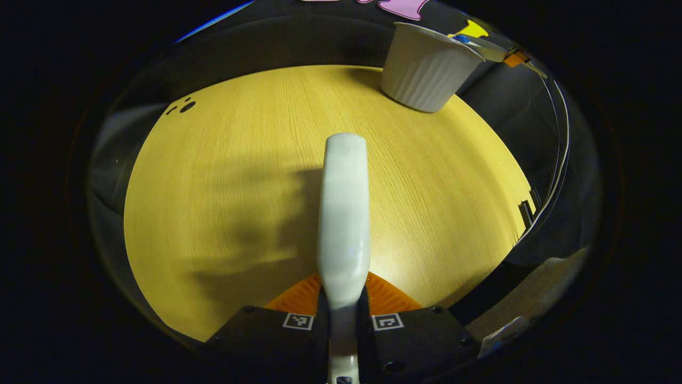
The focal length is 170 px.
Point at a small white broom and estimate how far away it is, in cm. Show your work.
Location: (343, 213)
Edges: (317, 257), (370, 259)
Size in the image = √((370 − 317)² + (259 − 257)²) = 53 px
Physical size ≈ 3.2 cm
Depth = focal length × physical size / size in the image = 170 × 3.2 / 53 = 10.3 cm
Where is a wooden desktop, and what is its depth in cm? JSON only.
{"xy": [229, 176], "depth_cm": 18.4}
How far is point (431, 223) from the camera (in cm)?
20.4
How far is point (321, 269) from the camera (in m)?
0.097
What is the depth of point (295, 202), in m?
0.189
